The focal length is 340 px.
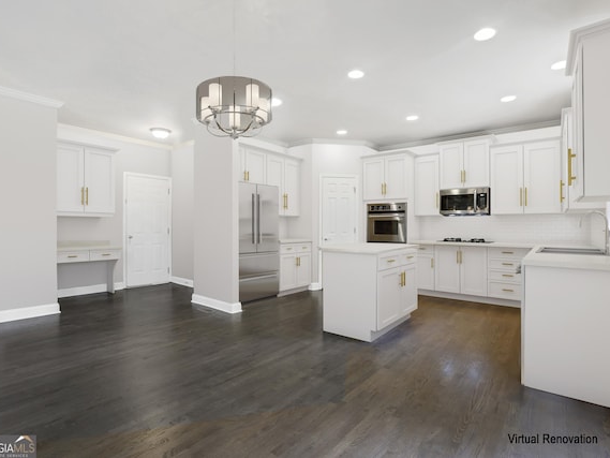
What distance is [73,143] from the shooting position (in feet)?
16.8

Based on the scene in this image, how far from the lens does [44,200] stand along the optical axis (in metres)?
4.38

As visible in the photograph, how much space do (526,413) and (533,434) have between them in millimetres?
239

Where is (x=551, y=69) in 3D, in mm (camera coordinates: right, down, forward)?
(2551, -1652, 3433)

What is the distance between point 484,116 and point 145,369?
5260mm

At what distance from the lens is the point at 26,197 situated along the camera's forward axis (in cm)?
423

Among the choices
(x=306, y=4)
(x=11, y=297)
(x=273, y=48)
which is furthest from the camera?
(x=11, y=297)

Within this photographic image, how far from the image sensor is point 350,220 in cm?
635

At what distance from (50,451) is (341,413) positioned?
1556 mm

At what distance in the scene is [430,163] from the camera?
5739mm

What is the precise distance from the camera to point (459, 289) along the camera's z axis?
5.14 meters

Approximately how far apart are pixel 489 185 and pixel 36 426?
5.73m

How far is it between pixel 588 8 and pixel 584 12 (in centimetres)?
5

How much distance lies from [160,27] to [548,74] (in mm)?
3866

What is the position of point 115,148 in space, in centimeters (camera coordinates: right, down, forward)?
(-308, -131, 553)

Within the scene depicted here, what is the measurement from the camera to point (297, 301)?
5.13 metres

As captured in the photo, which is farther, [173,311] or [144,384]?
[173,311]

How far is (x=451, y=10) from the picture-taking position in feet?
8.19

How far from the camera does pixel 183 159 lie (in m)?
6.59

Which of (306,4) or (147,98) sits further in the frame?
(147,98)

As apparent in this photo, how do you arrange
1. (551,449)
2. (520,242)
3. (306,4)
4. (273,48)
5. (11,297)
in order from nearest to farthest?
(551,449) < (306,4) < (273,48) < (11,297) < (520,242)

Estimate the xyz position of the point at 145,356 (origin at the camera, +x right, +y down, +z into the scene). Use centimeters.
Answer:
(-142, 113, 301)

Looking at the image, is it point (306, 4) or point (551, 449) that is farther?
point (306, 4)
